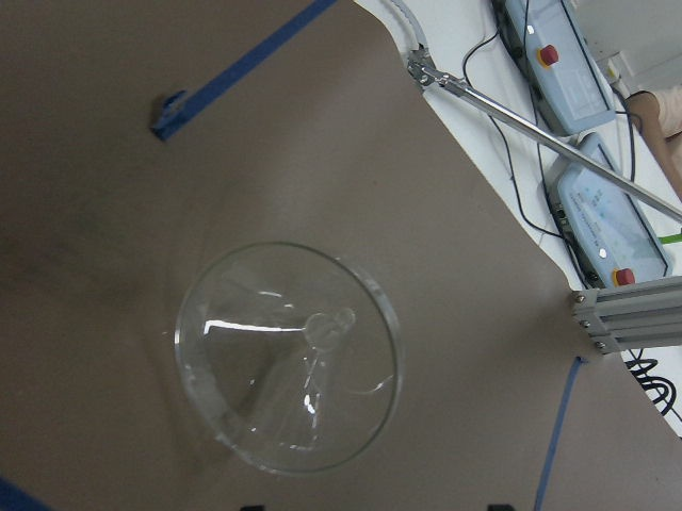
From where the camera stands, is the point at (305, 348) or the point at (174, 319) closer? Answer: The point at (174, 319)
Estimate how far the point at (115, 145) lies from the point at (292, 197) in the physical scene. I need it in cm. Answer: 10.9 cm
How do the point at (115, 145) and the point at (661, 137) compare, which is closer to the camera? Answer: The point at (115, 145)
